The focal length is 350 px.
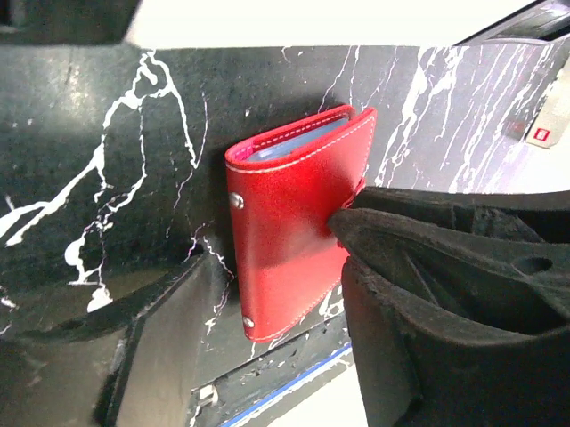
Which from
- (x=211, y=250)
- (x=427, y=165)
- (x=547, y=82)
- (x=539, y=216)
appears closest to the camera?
(x=539, y=216)

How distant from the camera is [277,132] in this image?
13.3cm

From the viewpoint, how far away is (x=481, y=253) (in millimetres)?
111

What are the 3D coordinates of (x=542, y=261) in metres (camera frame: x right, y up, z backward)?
(0.077, -0.013, -0.101)

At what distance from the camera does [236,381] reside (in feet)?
0.78

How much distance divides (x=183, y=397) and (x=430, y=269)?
0.09 meters

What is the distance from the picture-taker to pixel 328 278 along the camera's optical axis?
19.3cm

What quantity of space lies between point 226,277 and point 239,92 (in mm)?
87

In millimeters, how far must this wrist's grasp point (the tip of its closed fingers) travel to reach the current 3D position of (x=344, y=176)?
47

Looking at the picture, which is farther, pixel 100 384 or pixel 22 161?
pixel 22 161

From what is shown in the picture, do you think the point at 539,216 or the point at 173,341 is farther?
the point at 539,216

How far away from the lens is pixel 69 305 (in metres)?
0.12

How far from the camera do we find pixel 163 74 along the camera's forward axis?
98mm

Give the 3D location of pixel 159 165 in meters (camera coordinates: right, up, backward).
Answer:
(-0.038, 0.016, -0.113)

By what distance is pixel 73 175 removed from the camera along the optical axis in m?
0.10

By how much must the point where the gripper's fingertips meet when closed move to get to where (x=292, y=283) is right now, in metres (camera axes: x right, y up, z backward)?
(0.008, -0.013, -0.016)

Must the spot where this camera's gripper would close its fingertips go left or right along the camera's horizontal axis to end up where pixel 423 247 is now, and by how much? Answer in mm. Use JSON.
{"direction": "right", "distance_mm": 55}

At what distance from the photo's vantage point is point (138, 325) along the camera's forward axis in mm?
73

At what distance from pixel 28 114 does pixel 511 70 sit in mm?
319

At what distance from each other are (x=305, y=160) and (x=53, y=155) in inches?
3.05

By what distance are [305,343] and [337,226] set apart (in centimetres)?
16.6

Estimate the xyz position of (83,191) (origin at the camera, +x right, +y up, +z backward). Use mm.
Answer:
(-57, 7, -101)

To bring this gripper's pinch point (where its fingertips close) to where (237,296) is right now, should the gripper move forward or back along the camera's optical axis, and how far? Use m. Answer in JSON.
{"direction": "forward", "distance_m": 0.032}

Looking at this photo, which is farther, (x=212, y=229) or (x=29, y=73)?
(x=212, y=229)

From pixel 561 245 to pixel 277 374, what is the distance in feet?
0.76

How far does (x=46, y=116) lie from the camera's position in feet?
0.28

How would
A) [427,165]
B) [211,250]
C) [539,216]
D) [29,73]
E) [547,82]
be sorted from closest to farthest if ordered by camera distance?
[29,73] → [539,216] → [211,250] → [427,165] → [547,82]
